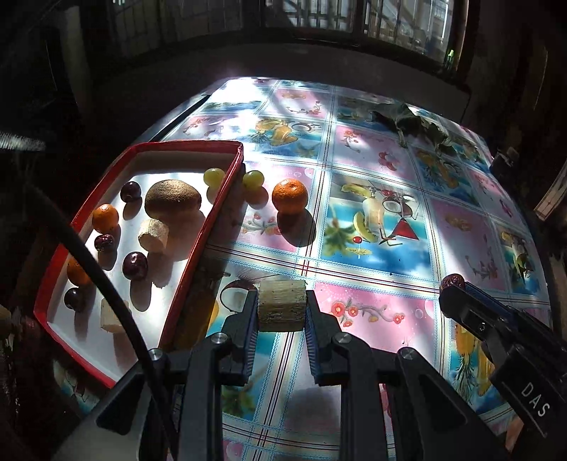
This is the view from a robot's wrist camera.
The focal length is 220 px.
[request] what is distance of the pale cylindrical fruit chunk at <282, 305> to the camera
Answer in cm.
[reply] Somewhere near 10.5 centimeters.
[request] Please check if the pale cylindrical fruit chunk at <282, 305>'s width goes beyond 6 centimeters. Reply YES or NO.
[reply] NO
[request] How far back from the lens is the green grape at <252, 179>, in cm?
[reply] 23.4 centimeters, roughly.
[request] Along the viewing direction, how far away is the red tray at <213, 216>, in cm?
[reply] About 19.6 centimeters.
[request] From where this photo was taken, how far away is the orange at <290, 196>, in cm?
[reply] It's about 20.5 centimeters away.
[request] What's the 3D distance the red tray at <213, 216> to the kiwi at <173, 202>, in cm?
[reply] My estimate is 4.4 centimeters.
